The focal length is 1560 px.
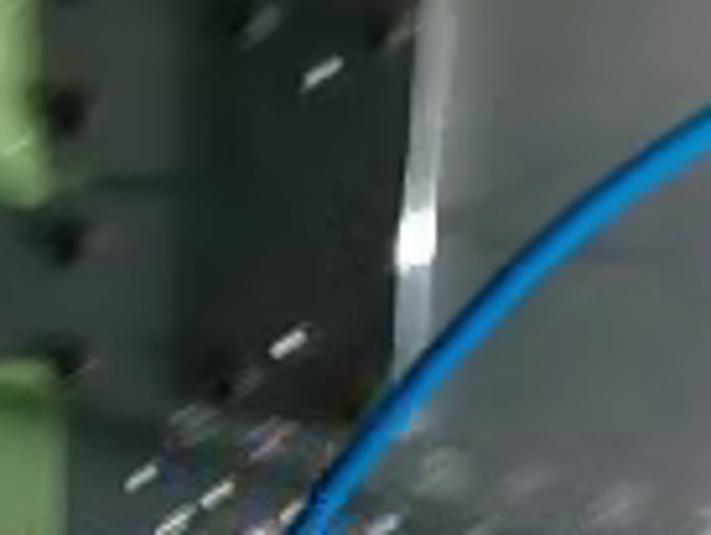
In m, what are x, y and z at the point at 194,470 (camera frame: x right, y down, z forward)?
(-0.038, 0.047, 0.360)

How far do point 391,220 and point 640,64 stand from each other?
0.06 m

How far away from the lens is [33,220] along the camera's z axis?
1.190ft

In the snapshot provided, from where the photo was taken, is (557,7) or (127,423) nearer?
(557,7)

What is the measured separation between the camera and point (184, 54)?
1.133 feet

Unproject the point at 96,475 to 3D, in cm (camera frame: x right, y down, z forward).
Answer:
(-6.2, 4.9, 36.8)

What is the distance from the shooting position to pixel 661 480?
32.9cm

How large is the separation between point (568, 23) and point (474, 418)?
0.08m

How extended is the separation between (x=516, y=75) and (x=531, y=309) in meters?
0.05

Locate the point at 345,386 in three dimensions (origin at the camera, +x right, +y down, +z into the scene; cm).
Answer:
(-0.2, 2.6, 34.2)

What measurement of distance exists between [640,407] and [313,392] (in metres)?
0.07

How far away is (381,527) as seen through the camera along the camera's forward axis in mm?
349

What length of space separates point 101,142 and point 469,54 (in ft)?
0.28

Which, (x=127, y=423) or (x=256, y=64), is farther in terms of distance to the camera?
(x=127, y=423)

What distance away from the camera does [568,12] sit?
321 mm

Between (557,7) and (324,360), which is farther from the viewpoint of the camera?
(324,360)

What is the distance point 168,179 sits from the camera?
0.35 metres

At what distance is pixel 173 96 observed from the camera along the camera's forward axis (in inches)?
13.68

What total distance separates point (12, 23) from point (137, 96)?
0.03 meters

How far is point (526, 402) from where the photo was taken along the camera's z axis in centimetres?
33.5

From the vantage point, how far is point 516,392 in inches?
13.21
